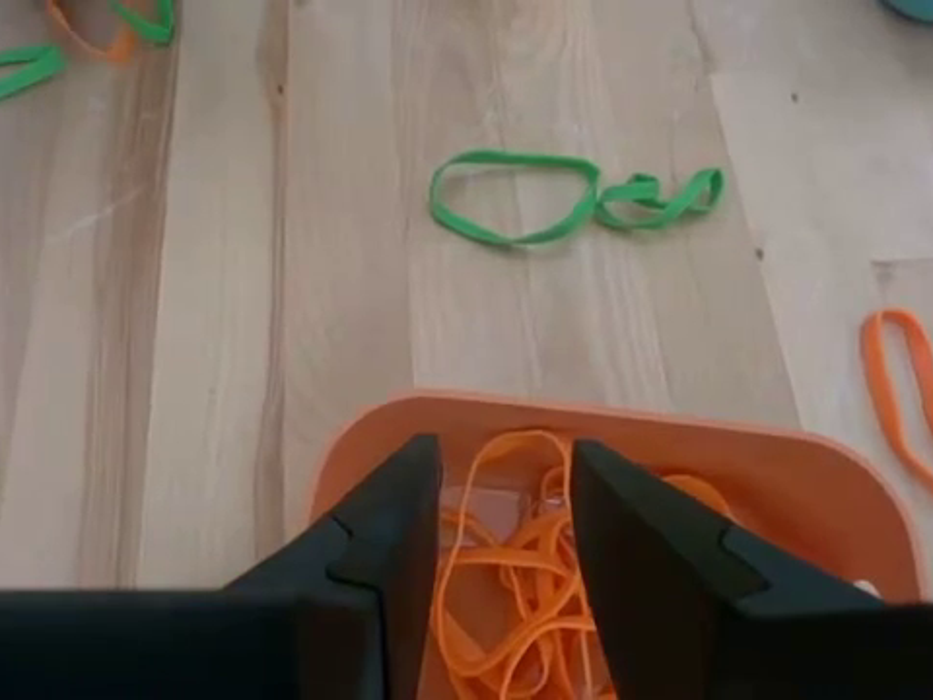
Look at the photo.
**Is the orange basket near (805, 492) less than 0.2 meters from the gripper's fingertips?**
yep

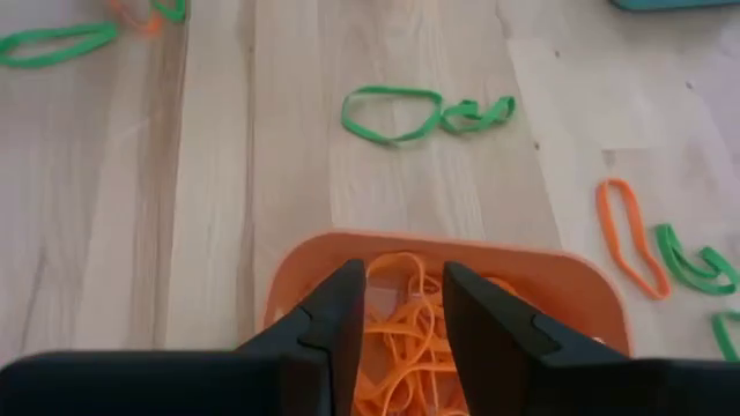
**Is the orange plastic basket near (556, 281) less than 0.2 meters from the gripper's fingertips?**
yep

